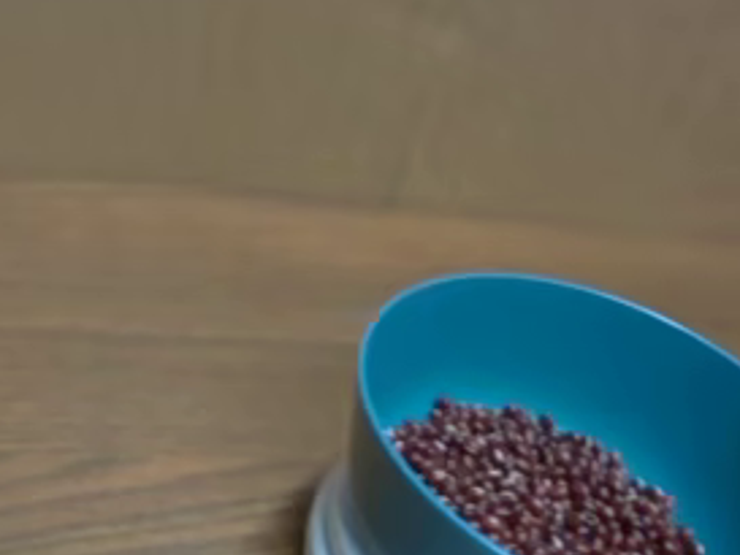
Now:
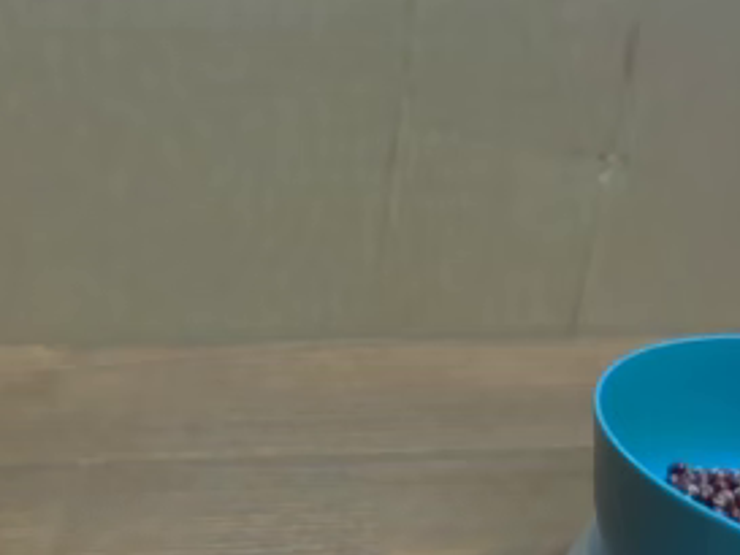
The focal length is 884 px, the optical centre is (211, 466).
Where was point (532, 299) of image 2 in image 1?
[353, 164]
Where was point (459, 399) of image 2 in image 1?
[259, 274]
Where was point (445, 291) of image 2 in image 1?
[264, 144]
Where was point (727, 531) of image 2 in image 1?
[451, 526]
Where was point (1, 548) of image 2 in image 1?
out of view
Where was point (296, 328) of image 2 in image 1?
[99, 167]
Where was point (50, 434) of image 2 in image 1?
out of view
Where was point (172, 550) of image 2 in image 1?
out of view
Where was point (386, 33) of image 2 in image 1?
out of view
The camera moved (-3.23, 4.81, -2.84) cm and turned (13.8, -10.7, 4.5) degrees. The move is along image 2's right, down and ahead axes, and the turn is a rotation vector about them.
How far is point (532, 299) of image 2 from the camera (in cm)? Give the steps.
Same point in image 1: (353, 164)
Lens distortion: small
Without the rotation = (353, 164) rotated by (-13.8, 10.7, -4.5) degrees = (501, 363)
Disparity in y = 363 - 299 = 64 px
Pixels from centre = 363 - 466 = -103 px
Depth = (focal length * move down - pixels from centre * move ahead) / disparity = (884 * 4.81 - (-103) * (-2.84)) / 64 = (4252.04 - 292.52) / 64 = 3959.52 / 64 = 61.9 cm
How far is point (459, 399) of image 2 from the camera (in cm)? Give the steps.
Same point in image 1: (259, 274)
Lens distortion: small
Without the rotation = (259, 274) rotated by (-13.8, 10.7, -4.5) degrees = (419, 478)
Disparity in y = 478 - 399 = 79 px
Pixels from centre = 478 - 466 = 12 px
Depth = (focal length * move down - pixels from centre * move ahead) / disparity = (884 * 4.81 - 12 * (-2.84)) / 79 = (4252.04 - (-34.08)) / 79 = 4286.12 / 79 = 54.3 cm
